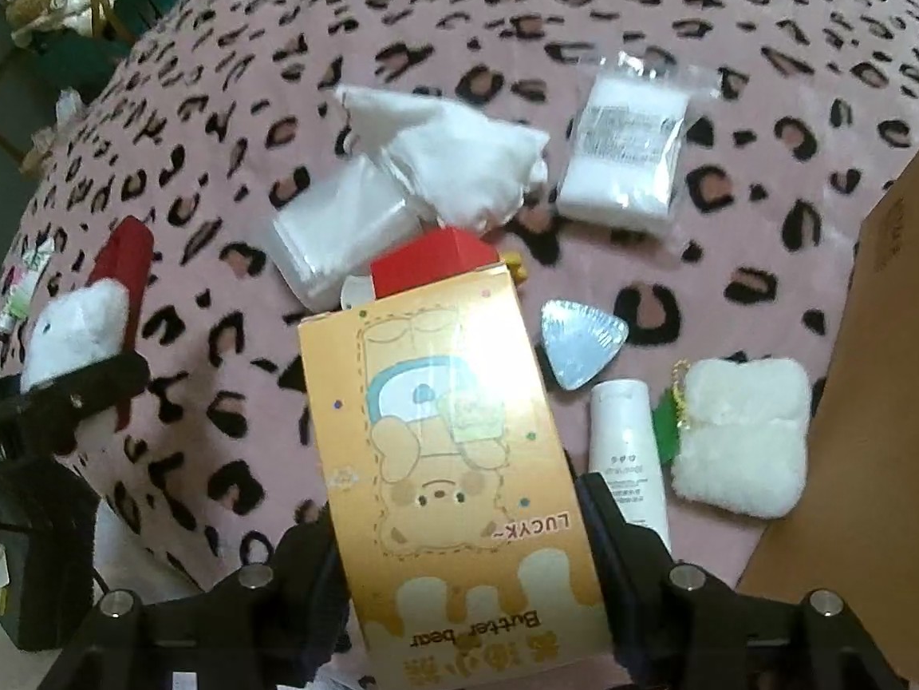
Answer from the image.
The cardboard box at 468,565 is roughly 46mm across.
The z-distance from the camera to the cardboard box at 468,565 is 84mm.
